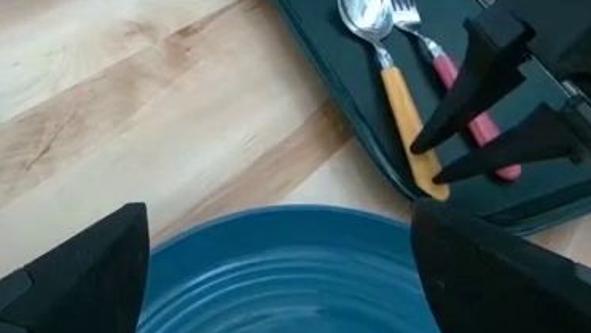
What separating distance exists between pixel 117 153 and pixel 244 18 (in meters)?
0.149

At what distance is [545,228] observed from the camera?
0.320 m

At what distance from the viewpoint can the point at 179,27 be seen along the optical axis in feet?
1.128

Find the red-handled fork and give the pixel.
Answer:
(446, 70)

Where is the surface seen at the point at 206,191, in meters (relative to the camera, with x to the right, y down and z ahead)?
(-0.049, 0.014, 0.280)

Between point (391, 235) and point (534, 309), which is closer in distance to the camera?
point (534, 309)

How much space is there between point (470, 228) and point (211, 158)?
0.214 m

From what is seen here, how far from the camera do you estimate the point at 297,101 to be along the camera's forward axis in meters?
0.335

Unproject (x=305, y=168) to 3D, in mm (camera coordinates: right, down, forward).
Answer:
(4, 1, 307)

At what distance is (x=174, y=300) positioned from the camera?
23.0cm

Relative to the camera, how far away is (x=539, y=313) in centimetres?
7.4

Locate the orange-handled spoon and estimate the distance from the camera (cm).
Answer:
(395, 82), 35.4 cm

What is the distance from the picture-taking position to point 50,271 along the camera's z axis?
0.230ft

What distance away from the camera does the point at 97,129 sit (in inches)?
11.08

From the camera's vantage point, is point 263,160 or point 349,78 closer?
point 263,160

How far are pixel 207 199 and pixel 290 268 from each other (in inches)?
2.33

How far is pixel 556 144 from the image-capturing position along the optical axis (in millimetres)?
268

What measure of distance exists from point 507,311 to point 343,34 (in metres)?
0.326

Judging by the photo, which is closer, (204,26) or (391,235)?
(391,235)
